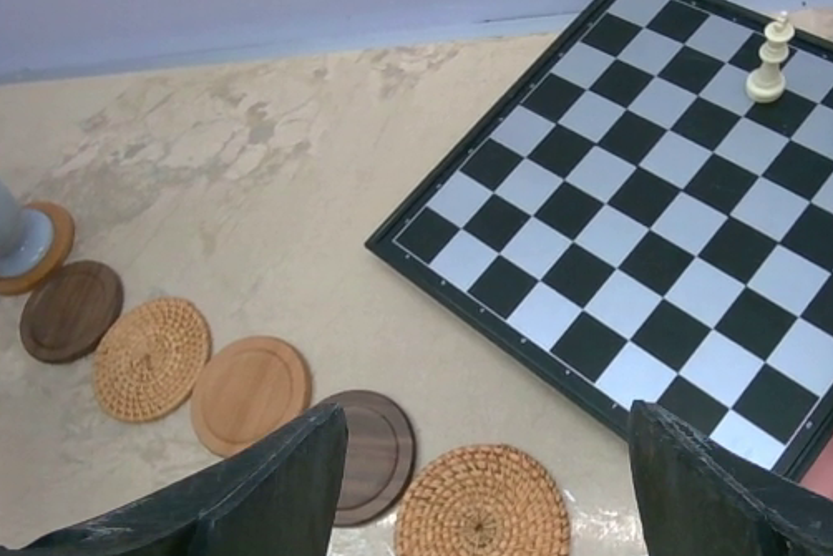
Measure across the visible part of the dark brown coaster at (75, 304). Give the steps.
True size ≈ 8.8 cm
Edge pixels: (34, 355), (108, 268)
Size in pixels = √((108 − 34)² + (355 − 268)²) = 114 px
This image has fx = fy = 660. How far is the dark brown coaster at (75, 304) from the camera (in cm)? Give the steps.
Distance from the camera = focal length × true size / size in pixels = 660 × 8.8 / 114 = 50.9 cm
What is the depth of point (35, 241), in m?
0.543
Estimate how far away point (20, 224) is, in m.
0.528
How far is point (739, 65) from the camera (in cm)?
46.1
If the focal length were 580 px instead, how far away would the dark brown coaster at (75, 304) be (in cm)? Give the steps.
Distance from the camera = focal length × true size / size in pixels = 580 × 8.8 / 114 = 44.8 cm
